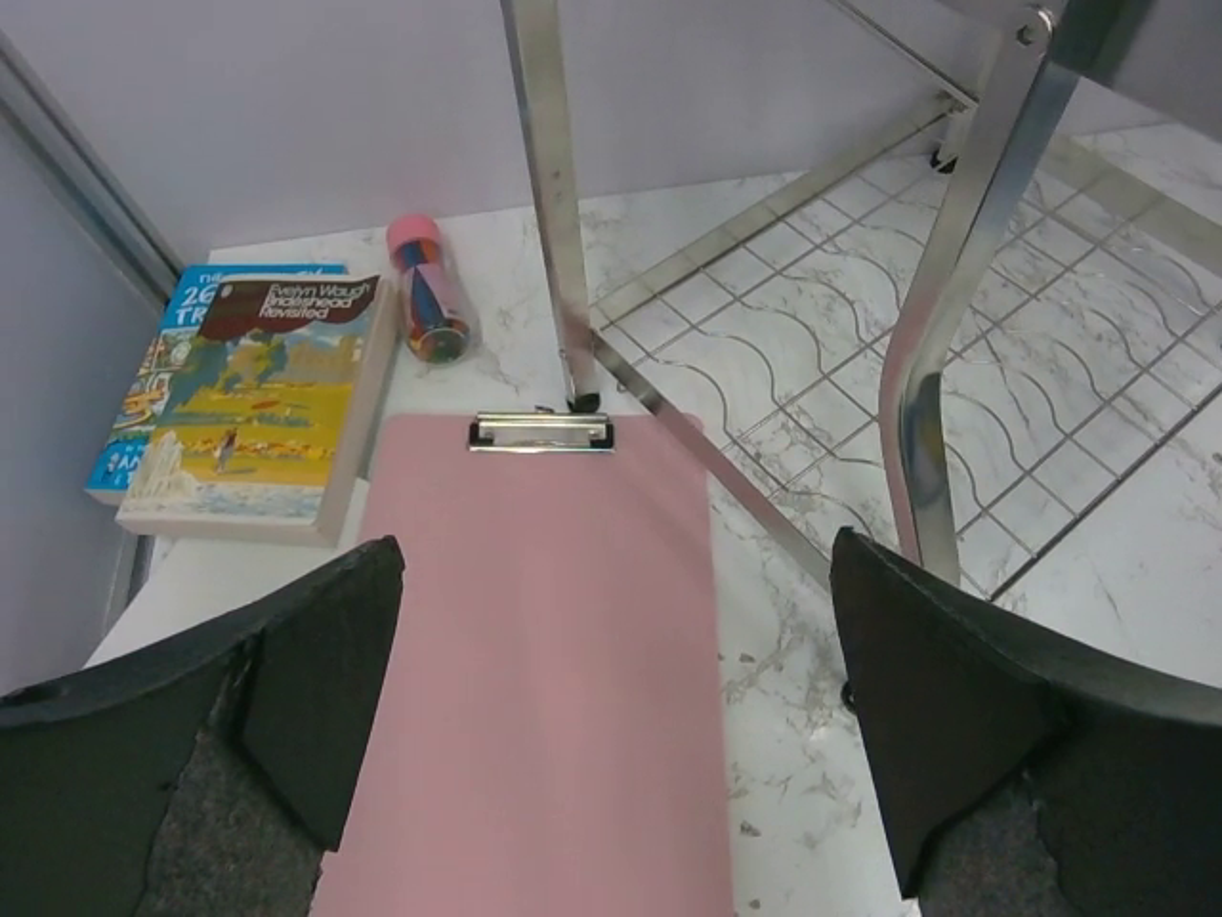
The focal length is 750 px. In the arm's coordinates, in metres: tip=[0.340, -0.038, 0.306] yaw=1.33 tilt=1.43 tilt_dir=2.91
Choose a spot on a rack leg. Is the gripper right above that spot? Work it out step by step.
Rack leg: pixel (1028, 90)
Going straight down, the gripper lands at: (653, 784)
Error right in the image ≈ 0.084 m
Error up in the image ≈ 0.076 m
Image right, in the arm's axes = (cos(yaw), sin(yaw)) = (cos(1.33), sin(1.33)) = (0.238, 0.971)
Image up, in the arm's axes = (-sin(yaw), cos(yaw)) = (-0.971, 0.238)
Move = error right × image right + error up × image up = 0.084 × (0.238, 0.971) + 0.076 × (-0.971, 0.238) = (-0.054, 0.100) m
New position = tip + move = (0.340, -0.038) + (-0.054, 0.100) = (0.286, 0.062) m
Distance to move = √((-0.054)² + 0.100²) = 0.114 m
Lined up (within 0.02 m)? 0.114 ≥ 0.02, so no
